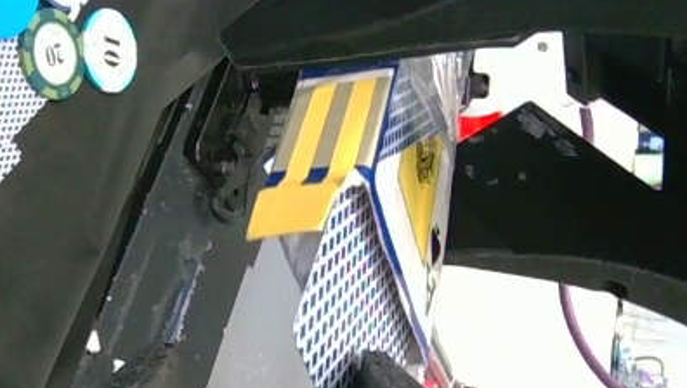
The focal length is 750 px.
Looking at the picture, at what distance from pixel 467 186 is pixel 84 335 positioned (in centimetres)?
23.5

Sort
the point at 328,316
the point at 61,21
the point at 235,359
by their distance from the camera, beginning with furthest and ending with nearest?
the point at 235,359, the point at 61,21, the point at 328,316

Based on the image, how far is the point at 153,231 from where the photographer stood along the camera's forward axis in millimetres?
418

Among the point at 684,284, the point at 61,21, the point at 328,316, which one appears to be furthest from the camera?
the point at 61,21

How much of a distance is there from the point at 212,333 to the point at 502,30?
367 mm

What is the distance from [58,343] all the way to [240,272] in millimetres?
176

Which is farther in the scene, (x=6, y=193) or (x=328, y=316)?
(x=6, y=193)

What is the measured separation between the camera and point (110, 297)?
1.263 feet

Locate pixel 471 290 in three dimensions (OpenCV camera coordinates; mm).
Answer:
(183, 141, 1102)

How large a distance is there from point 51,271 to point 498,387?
3.325ft

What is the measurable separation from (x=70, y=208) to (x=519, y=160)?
0.732 ft

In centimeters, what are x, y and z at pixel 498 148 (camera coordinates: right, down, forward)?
(4.4, -1.3, 22.4)

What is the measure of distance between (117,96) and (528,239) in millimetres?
249

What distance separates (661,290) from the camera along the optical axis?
7.40 inches

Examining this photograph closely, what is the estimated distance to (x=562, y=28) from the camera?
0.143 meters

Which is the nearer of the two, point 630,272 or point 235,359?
point 630,272

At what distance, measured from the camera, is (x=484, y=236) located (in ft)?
0.673

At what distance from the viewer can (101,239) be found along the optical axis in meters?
0.369

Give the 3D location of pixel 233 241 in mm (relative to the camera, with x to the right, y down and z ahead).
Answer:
(-74, 32, 495)

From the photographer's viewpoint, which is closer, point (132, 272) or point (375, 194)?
point (375, 194)

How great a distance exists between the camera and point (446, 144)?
0.205 meters

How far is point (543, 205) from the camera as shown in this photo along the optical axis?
0.207 metres

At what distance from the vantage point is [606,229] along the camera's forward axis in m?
0.197
